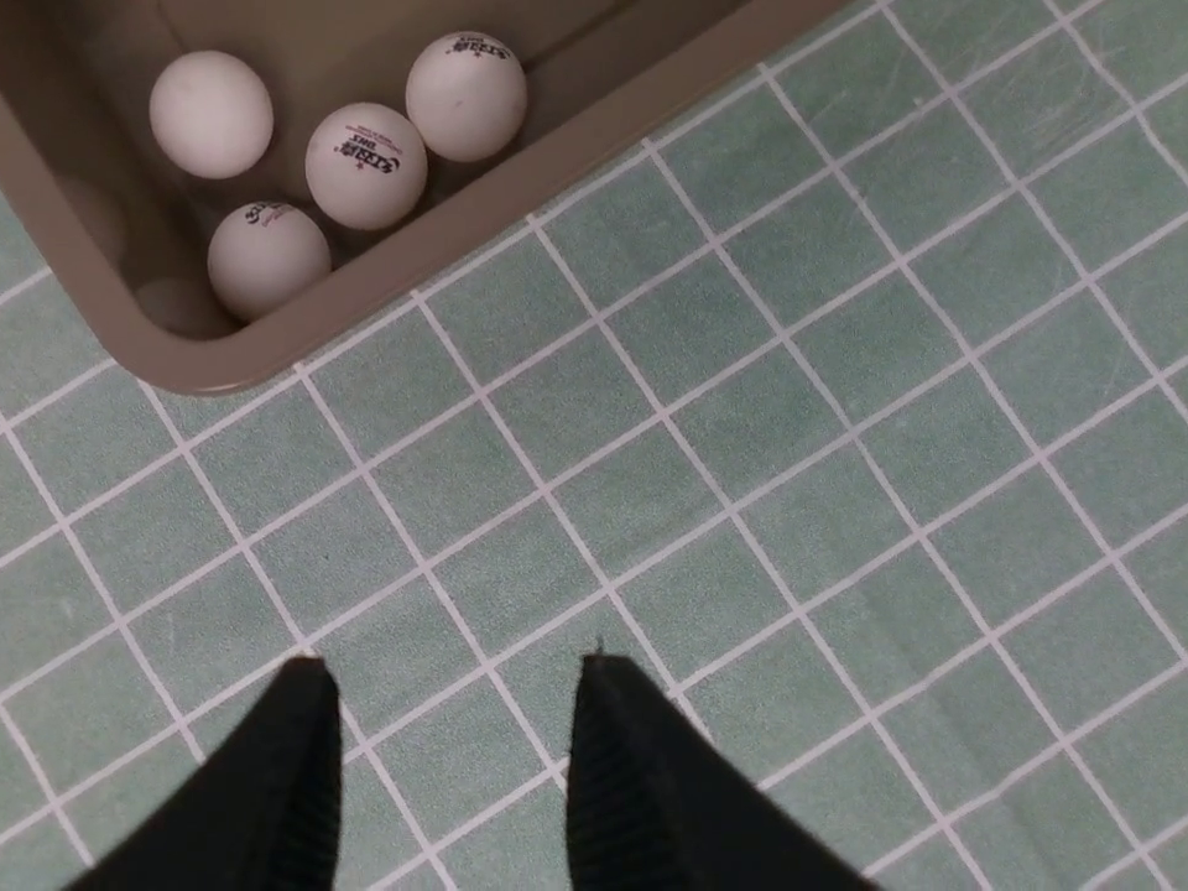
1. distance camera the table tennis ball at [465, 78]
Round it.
Somewhere near 35cm.
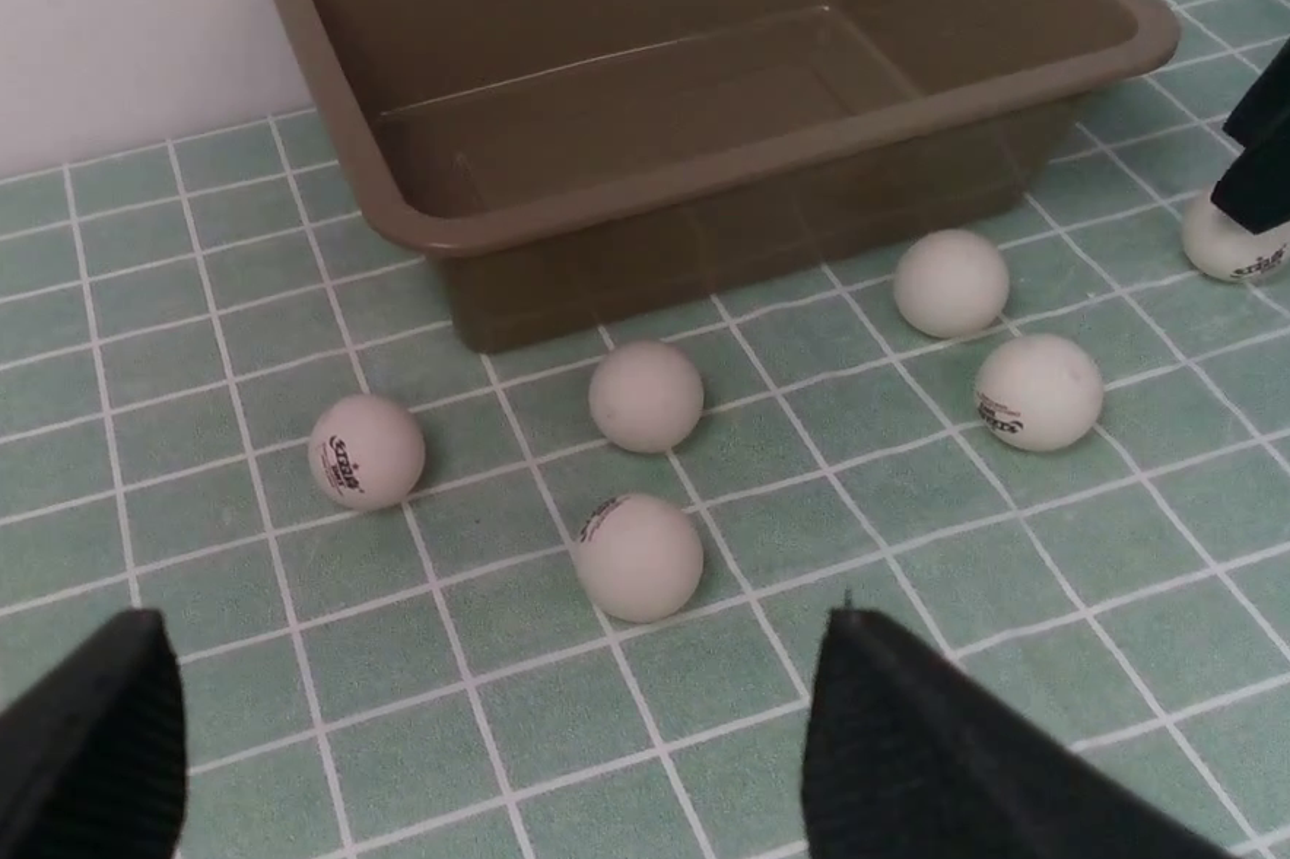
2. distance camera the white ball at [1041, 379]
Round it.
Somewhere near 44cm.
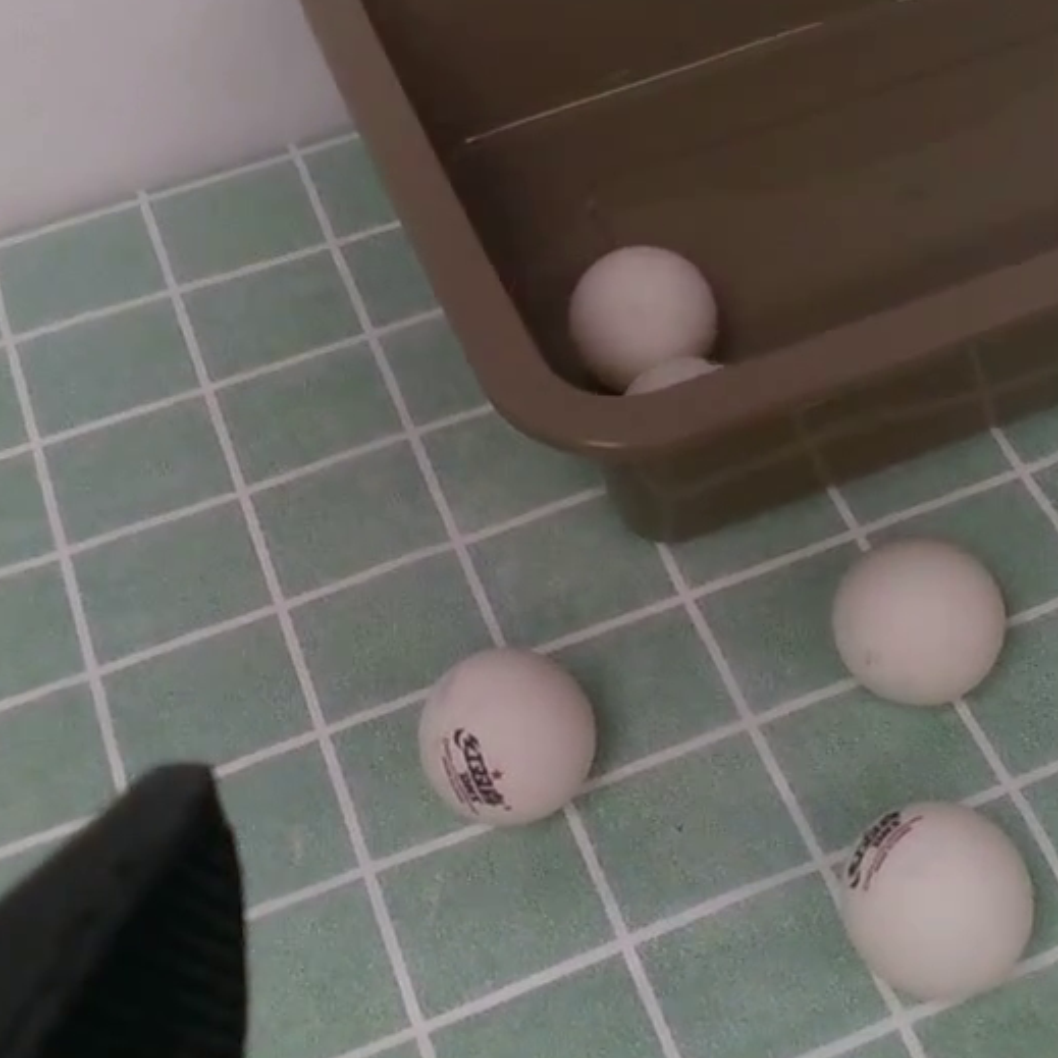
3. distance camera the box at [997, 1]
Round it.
Somewhere near 60cm.
